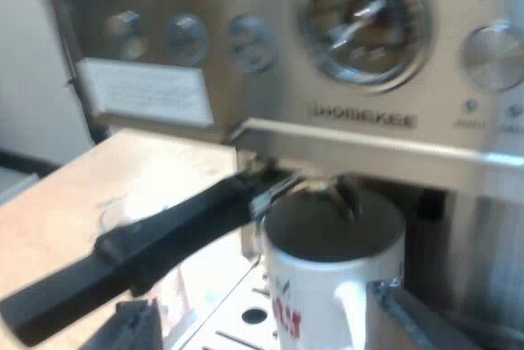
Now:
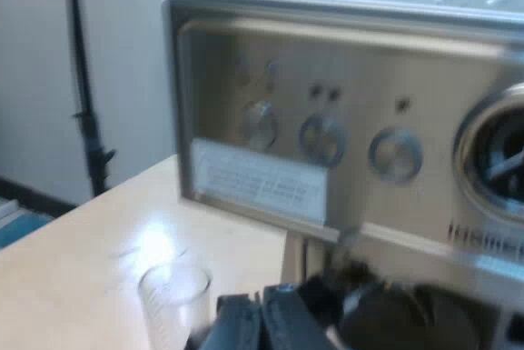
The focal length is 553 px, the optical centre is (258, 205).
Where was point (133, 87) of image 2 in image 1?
hidden
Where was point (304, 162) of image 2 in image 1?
[178, 65]
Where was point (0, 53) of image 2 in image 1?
out of view
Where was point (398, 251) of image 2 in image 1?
[278, 142]
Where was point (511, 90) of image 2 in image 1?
out of view
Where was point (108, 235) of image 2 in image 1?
[94, 187]
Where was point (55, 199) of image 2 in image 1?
hidden
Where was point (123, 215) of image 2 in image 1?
[108, 167]
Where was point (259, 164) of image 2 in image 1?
[141, 75]
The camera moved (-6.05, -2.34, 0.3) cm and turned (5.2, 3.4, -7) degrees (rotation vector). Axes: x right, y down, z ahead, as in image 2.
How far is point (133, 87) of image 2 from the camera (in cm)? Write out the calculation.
In image 1: hidden, so can't triangulate
Depth ≈ 145.7 cm
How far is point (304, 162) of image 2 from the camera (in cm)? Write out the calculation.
In image 1: (178, 65)
Lens distortion: small
Without the rotation = (178, 65) rotated by (-5.2, -3.4, 7) degrees = (161, 106)
Parallax in x = 161 - 304 = -143 px
Pixels from centre = 161 - 258 = -97 px
Depth = (focal length × move right - pixels from centre × move ahead) / parallax = (553 × (-6.05) - (-97) × 0.3) / (-143) = (-3345.65 - (-29.1)) / (-143) = -3316.55 / (-143) = 23.2 cm
